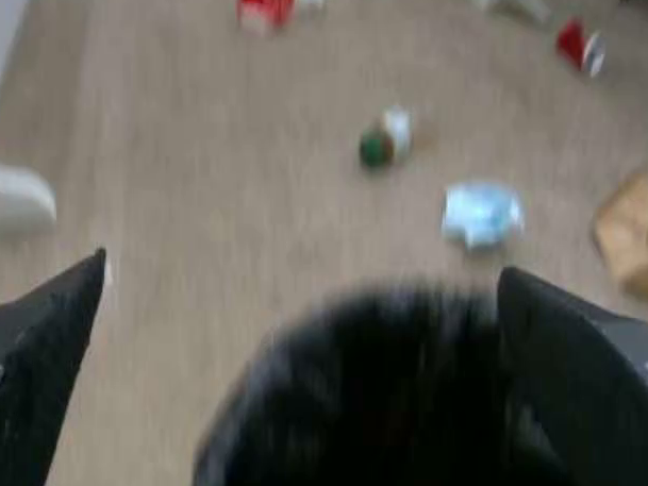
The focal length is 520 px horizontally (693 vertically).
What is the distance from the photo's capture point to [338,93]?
1.044 metres

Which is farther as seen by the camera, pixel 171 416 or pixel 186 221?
pixel 186 221

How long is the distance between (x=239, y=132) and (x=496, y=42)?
0.684 meters

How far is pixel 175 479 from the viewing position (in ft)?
1.644

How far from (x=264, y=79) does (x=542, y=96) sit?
566mm

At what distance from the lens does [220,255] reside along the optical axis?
0.714 m

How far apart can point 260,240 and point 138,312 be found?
0.635ft

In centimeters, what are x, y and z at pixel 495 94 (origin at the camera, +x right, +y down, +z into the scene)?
(34.3, -22.5, 111.5)

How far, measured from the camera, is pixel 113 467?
1.630 ft

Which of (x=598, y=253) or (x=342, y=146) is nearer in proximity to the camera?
(x=598, y=253)

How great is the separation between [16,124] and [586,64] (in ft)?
3.771

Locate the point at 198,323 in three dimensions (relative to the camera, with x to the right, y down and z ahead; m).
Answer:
(-0.156, 0.075, 0.631)

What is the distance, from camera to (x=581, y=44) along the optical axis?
1.219 metres

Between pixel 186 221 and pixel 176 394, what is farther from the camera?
pixel 186 221

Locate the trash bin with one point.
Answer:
[379, 455]

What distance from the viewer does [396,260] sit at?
2.486 ft

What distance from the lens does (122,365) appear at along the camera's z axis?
574 mm

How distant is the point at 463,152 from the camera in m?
0.961
